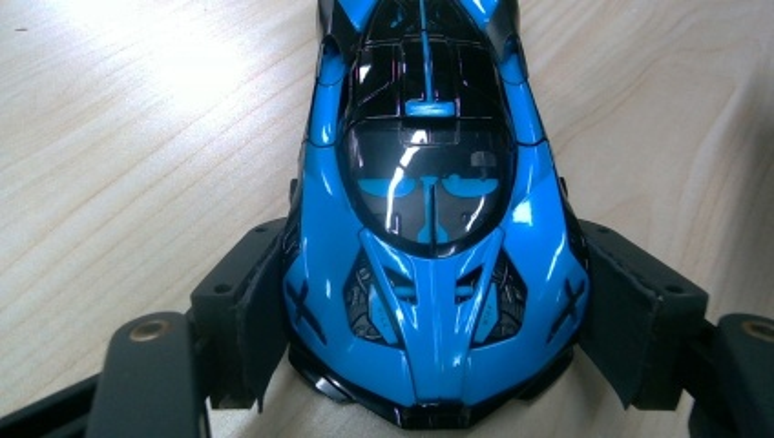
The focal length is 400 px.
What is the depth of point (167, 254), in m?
0.113
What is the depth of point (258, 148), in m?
0.132
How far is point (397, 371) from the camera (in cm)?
7.2
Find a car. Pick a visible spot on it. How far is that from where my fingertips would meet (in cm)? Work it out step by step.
Where the fingertips would meet: pixel (421, 245), depth ~ 11.4 cm
Car: pixel (437, 287), depth ~ 7.6 cm
Forward = object depth - fingertip depth = 7.6 - 11.4 = -3.8 cm
Right of the fingertips ~ 0.0 cm
Down from the fingertips ~ 0.6 cm
Straight-line distance = sqrt(forward**2 + right**2 + down**2) = sqrt((-3.8)**2 + 0.0**2 + 0.6**2) = 3.8 cm
